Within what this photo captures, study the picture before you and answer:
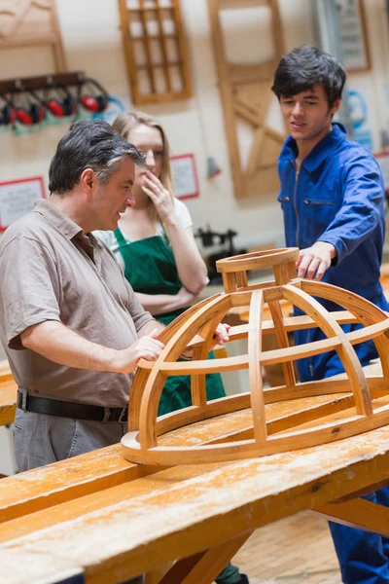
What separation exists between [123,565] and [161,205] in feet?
6.50

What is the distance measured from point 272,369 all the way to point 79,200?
2.84m

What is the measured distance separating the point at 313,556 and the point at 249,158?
4601mm

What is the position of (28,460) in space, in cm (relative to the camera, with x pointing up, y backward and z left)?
(-49, -238, 48)

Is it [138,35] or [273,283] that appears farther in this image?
[138,35]

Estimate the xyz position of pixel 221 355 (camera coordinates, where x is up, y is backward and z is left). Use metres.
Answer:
(-0.27, -3.46, -0.11)

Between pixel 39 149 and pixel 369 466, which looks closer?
pixel 369 466

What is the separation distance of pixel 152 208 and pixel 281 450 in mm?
1640

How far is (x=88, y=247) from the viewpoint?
7.98ft

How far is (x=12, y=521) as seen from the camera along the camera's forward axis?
5.78 ft

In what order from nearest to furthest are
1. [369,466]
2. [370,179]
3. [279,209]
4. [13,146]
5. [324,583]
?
[369,466]
[370,179]
[324,583]
[13,146]
[279,209]

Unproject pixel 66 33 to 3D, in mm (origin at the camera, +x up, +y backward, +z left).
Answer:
(2096, -6691, 1038)

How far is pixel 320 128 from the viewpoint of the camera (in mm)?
3076

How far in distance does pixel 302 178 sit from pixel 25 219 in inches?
48.4

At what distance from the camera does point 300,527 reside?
4.23m

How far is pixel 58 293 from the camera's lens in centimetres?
225

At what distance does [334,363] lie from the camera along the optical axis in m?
2.94

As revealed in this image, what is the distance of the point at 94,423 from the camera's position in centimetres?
237

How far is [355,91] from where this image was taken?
27.1ft

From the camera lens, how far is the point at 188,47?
7355 mm

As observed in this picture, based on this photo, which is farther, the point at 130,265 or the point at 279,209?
the point at 279,209

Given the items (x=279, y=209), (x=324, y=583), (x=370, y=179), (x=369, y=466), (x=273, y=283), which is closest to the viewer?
(x=369, y=466)

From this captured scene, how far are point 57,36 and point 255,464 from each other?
18.1ft
